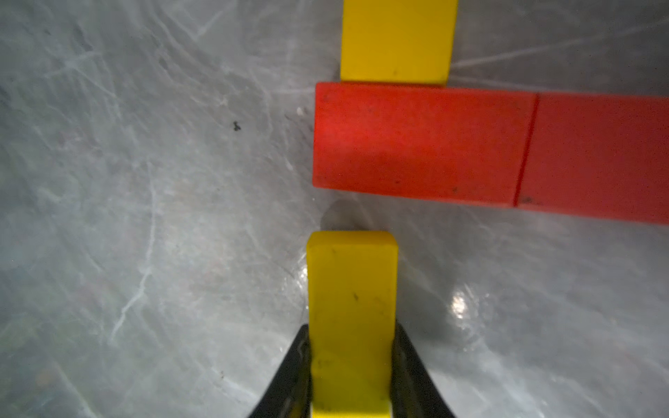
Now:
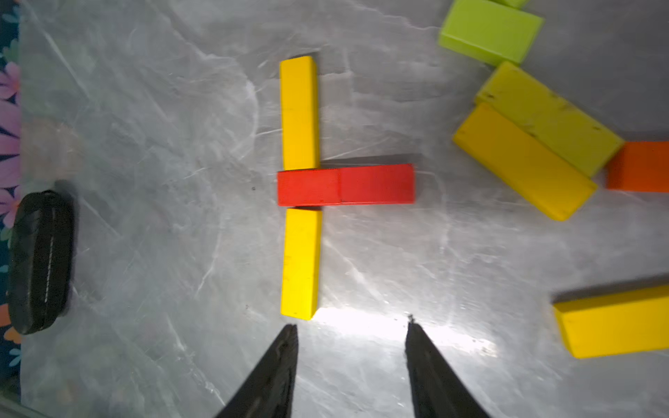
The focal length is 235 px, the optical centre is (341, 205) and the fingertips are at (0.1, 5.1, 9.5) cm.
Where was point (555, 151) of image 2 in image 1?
out of view
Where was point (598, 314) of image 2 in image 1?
out of view
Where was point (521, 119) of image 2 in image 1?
out of view
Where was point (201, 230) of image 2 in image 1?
[108, 211]
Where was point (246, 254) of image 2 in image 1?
[219, 277]
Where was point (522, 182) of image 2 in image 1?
out of view
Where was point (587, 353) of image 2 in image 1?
out of view
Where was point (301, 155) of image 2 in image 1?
[405, 46]
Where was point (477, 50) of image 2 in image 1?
out of view
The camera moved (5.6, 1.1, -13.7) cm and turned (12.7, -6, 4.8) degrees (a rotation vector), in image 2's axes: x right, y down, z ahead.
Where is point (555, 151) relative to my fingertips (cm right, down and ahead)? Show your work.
Match in image 1: out of view, so can't triangulate
Estimated depth ≈ 15.9 cm
Right of the camera ≈ 14.5 cm
Down from the camera ≈ -3.4 cm
From the fingertips = (right, down, depth) - fingertips = (14.5, -3.4, 15.9) - (0.1, 5.1, 9.5) = (14.4, -8.5, 6.4) cm
Would closing now pinch that exact spot? no
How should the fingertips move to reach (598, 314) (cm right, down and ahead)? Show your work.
Match in image 1: out of view, so can't triangulate
Estimated depth ≈ 15.4 cm
Right of the camera ≈ 16.9 cm
Down from the camera ≈ 6.7 cm
From the fingertips = (right, down, depth) - fingertips = (16.9, 6.7, 15.4) - (0.1, 5.1, 9.5) = (16.8, 1.6, 5.9) cm
Would closing now pinch that exact spot? no
